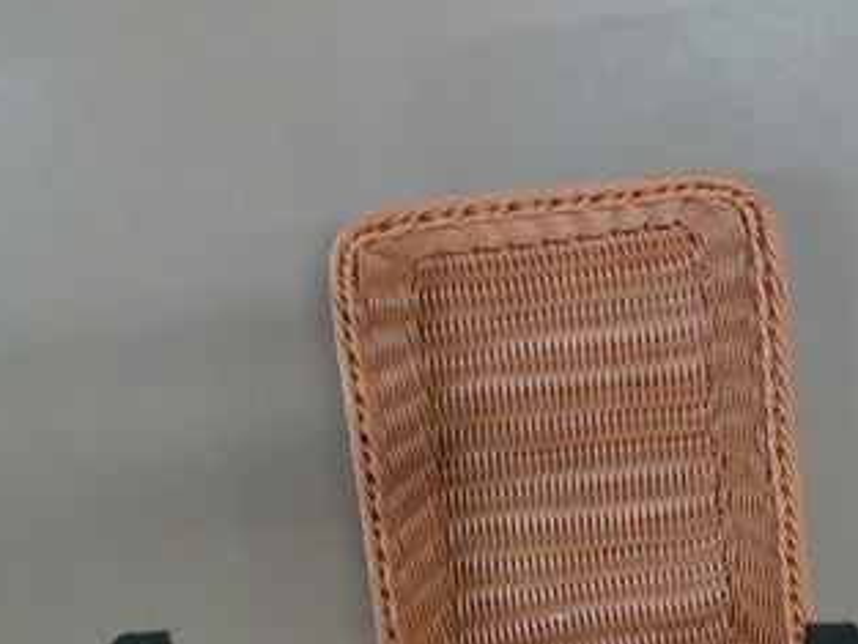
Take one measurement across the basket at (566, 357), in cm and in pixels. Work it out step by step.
Actual size ≈ 24.1 cm
Edges: (363, 506), (794, 459)
Size in pixels = √((794 − 363)² + (506 − 459)²) = 434 px
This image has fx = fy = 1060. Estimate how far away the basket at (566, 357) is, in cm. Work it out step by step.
Distance from the camera = focal length × actual size / size in pixels = 1060 × 24.1 / 434 = 58.9 cm
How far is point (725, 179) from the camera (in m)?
0.569
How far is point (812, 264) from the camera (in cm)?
62.8
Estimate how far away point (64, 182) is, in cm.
63.7
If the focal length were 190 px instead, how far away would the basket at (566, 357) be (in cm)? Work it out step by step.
Distance from the camera = focal length × actual size / size in pixels = 190 × 24.1 / 434 = 10.6 cm
